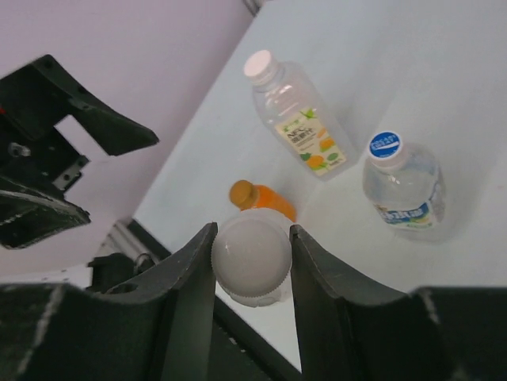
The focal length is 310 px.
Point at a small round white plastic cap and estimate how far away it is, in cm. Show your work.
Location: (250, 252)
Opposite edges: (251, 209), (251, 297)
Apparent size = 297 - 209 = 88 px
True size ≈ 3.4 cm
Depth = focal length × true size / apparent size = 310 × 3.4 / 88 = 12.0 cm
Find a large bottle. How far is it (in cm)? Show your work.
Location: (291, 107)
Opposite edges: (271, 130), (320, 98)
Apparent size = √((320 - 271)² + (130 - 98)²) = 59 px
True size ≈ 7.3 cm
Depth = focal length × true size / apparent size = 310 × 7.3 / 59 = 38.4 cm
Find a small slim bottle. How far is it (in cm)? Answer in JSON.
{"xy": [245, 194], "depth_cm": 43.4}
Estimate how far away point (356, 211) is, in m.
0.455
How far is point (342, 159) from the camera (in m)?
0.471
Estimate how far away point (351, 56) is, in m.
0.586
